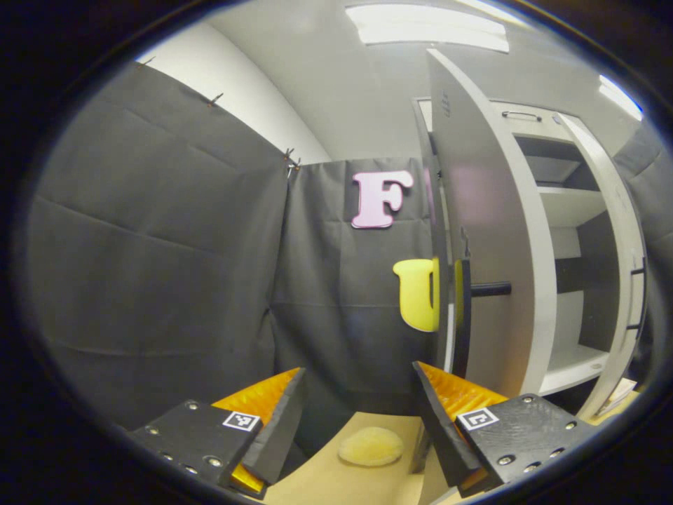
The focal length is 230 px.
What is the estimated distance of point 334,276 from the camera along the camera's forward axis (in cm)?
92.1

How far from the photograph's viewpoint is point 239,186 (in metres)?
0.863

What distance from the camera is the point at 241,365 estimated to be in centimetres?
70.7

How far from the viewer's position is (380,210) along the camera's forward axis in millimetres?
964

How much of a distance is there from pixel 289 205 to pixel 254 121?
1.006 meters

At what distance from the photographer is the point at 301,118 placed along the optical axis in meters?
2.037

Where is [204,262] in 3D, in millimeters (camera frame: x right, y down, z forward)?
(-458, 38, 678)

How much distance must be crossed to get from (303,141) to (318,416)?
8.327ft

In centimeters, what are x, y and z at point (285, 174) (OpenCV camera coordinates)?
(-29.1, -49.3, 116.4)

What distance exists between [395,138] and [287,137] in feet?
4.251

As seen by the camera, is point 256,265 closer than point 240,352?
No

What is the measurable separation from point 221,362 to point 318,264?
60.9 cm

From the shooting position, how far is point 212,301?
680 millimetres

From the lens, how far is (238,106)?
1.195m

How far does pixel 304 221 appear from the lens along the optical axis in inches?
41.31

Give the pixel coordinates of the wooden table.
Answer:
[330, 484]

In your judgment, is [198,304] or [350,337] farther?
[350,337]

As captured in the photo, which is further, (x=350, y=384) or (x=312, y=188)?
(x=312, y=188)
